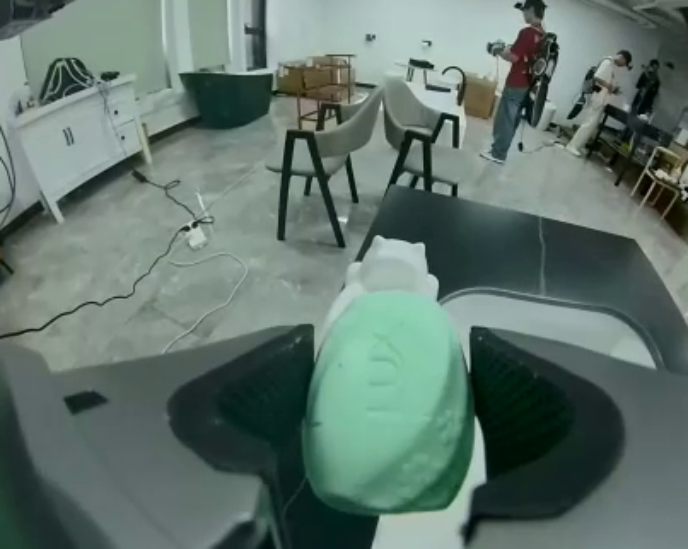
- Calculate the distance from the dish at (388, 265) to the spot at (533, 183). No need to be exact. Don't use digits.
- two hundred sixty-one centimetres
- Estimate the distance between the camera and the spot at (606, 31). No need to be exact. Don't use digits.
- one hundred sixty-one centimetres
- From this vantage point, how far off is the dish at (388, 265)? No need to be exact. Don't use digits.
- twenty-two centimetres
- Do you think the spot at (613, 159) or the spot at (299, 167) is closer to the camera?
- the spot at (299, 167)
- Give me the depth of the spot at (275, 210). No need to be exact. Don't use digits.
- one hundred sixty-two centimetres
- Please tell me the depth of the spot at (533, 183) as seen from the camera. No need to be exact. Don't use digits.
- one hundred ninety-four centimetres
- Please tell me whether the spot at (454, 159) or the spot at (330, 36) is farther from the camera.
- the spot at (330, 36)
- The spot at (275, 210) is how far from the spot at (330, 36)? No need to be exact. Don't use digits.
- four hundred eighty-four centimetres
